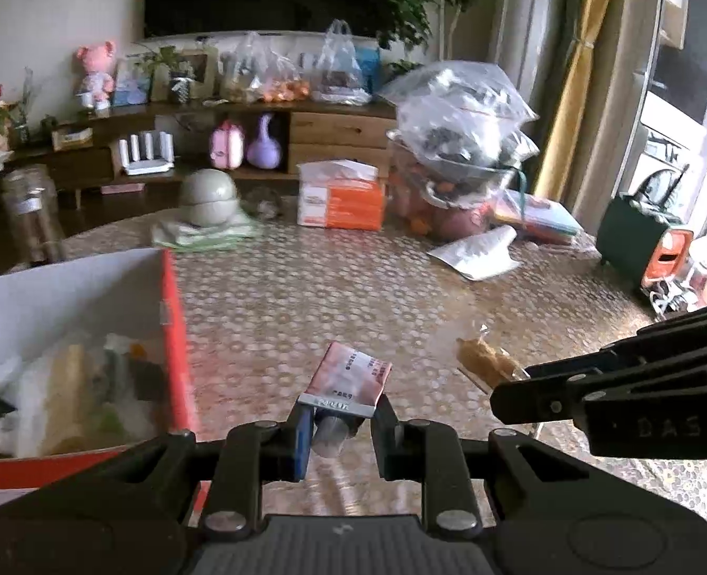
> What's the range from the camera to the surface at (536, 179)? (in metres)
Its depth is about 1.646 metres.
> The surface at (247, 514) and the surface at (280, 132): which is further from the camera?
The surface at (280, 132) sits farther back.
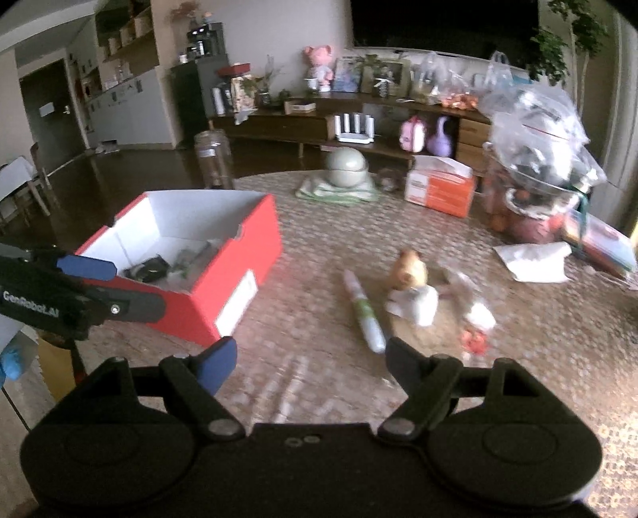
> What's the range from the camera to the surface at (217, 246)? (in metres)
Its depth is about 0.403 metres.
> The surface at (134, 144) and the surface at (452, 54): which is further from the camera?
The surface at (134, 144) sits farther back.
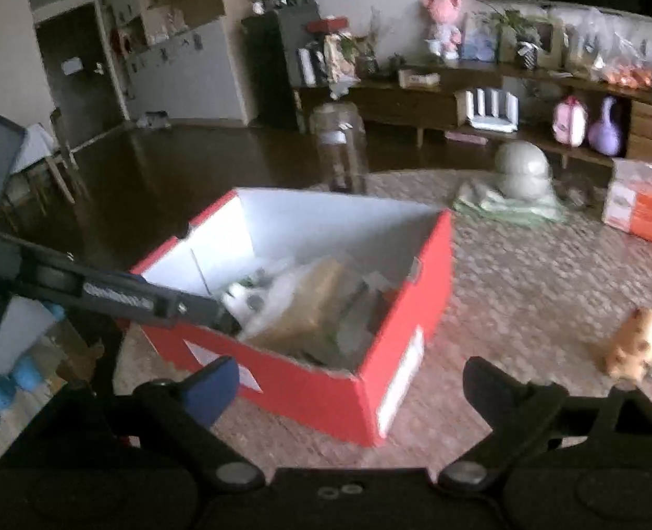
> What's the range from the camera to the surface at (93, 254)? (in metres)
Its depth is about 1.897 metres.
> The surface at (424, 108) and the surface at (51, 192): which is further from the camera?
The surface at (51, 192) sits farther back.
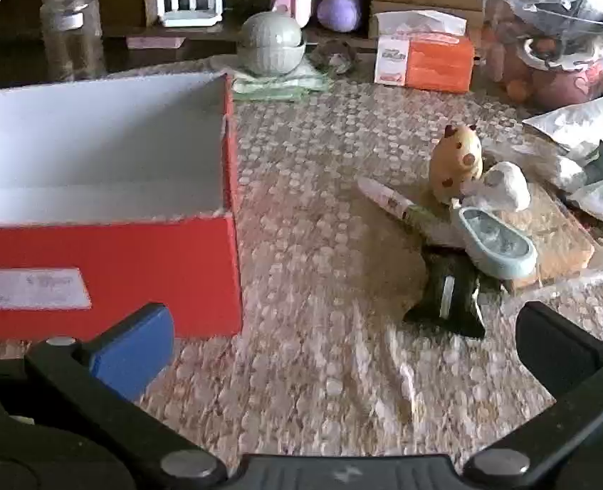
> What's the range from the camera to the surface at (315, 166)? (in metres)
Its depth is about 0.542 metres.
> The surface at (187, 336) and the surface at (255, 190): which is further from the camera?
The surface at (255, 190) sits farther back.
